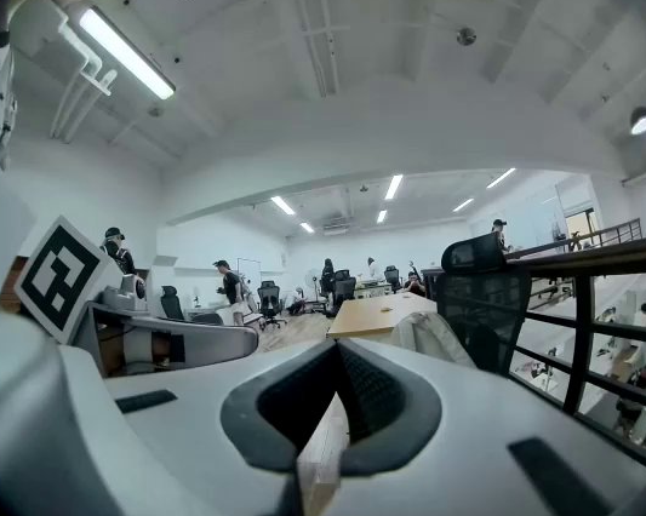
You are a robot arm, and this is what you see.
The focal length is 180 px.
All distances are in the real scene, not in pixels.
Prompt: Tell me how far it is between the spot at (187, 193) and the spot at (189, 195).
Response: about 0.08 m

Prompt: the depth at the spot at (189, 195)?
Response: about 2.34 m

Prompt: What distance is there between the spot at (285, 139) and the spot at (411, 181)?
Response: about 3.89 m

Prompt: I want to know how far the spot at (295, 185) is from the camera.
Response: about 2.08 m

